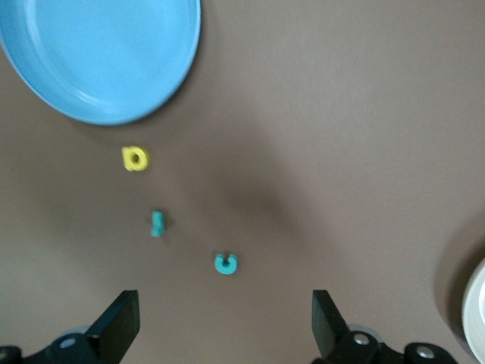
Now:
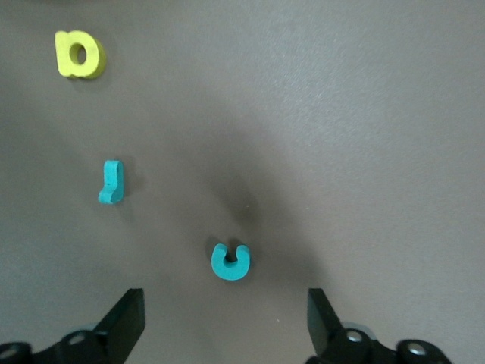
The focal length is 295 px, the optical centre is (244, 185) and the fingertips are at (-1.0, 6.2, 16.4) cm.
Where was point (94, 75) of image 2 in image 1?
[145, 168]
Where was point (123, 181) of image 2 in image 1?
[164, 222]
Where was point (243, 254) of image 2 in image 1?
[232, 259]
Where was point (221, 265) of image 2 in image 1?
[220, 266]
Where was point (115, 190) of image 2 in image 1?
[159, 228]
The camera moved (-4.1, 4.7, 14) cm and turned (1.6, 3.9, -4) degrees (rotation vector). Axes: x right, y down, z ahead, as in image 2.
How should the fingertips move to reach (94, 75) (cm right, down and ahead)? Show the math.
Match in image 1: (145, 168)
Lens distortion: small
Corrected for the turn = (145, 168) rotated by (-1.6, -3.9, 4) degrees = (123, 168)
Shift in y = 168 − 75 = 93 px
Pixels from centre = 168 − 185 = -17 px
Depth = (focal length × move down − pixels from centre × move ahead) / shift = (295 × 4.7 − (-17) × 14) / 93 = (1386.5 − (-238)) / 93 = 1624.5 / 93 = 17.5 cm
Right of the camera = (x − centre x) × depth / focal length = (94 − 244) × 17.5 / 295 = -8.9 cm
Down from the camera = (y − centre y) × depth / focal length = (75 − 185) × 17.5 / 295 = -6.5 cm
Offset = (right, down, depth) − fingertips = (-8.9, -6.5, 17.5) − (-1.0, 6.2, 16.4) = (-7.9, -12.7, 1.1) cm
Between the fingers? no
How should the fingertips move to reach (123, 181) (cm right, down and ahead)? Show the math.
Match in image 1: (164, 222)
Lens distortion: small
Corrected for the turn = (164, 222) rotated by (-1.6, -3.9, 4) degrees = (139, 225)
Shift in y = 225 − 181 = 44 px
Pixels from centre = 225 − 185 = 40 px
Depth = (focal length × move down − pixels from centre × move ahead) / shift = (295 × 4.7 − 40 × 14) / 44 = (1386.5 − 560) / 44 = 826.5 / 44 = 18.8 cm
Right of the camera = (x − centre x) × depth / focal length = (123 − 244) × 18.8 / 295 = -7.7 cm
Down from the camera = (y − centre y) × depth / focal length = (181 − 185) × 18.8 / 295 = -0.3 cm
Offset = (right, down, depth) − fingertips = (-7.7, -0.3, 18.8) − (-1.0, 6.2, 16.4) = (-6.7, -6.5, 2.4) cm
Between the fingers? no
